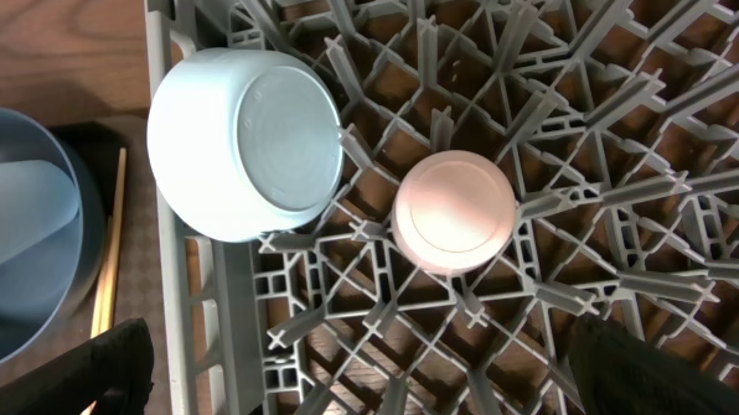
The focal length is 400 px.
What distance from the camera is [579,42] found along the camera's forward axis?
0.871 ft

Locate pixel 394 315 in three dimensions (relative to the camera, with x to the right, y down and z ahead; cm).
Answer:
(1.8, 7.4, 27.8)

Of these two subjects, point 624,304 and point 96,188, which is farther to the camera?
point 96,188

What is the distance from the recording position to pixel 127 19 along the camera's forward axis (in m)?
0.358

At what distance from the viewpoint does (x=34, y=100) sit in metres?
0.363

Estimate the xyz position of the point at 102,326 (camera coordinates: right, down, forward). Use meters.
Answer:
(-0.216, 0.096, 0.321)

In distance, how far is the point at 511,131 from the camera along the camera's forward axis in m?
0.272

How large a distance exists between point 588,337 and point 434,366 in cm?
21.6

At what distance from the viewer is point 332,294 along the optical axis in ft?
0.940

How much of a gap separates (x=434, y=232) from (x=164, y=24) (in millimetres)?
205

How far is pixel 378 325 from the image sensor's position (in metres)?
0.265

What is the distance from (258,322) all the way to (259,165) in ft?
0.466

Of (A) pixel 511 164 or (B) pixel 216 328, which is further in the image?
(A) pixel 511 164

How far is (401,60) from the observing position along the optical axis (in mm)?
292

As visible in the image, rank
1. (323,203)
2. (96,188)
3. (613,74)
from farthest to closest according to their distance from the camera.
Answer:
(96,188)
(613,74)
(323,203)

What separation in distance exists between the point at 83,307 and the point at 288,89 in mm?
268

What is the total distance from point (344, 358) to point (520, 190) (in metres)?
0.175

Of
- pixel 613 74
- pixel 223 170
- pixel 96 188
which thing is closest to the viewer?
pixel 223 170

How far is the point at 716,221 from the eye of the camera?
0.251 meters

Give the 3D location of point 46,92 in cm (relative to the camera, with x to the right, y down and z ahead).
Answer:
(-29.7, -10.6, 36.2)

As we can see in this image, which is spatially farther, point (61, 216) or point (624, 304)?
point (61, 216)

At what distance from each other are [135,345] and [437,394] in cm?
24.6

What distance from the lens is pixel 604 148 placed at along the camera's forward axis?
27.6 centimetres
